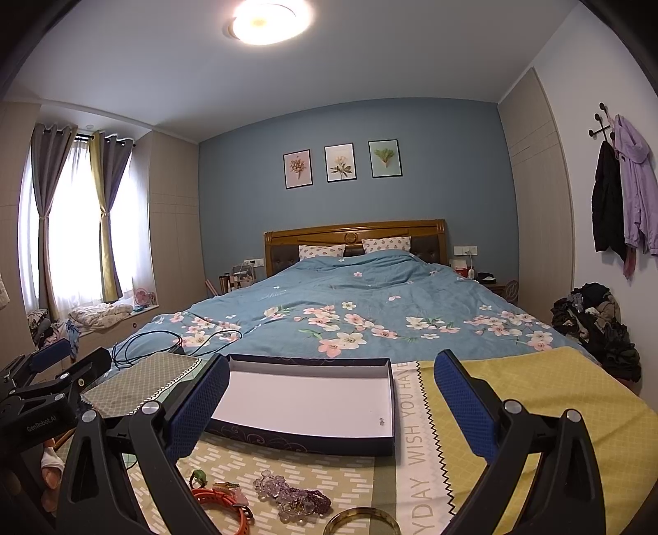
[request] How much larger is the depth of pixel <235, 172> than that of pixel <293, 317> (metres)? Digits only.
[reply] 1.73
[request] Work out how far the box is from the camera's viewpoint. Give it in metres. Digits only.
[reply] 0.24
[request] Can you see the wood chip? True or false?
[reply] false
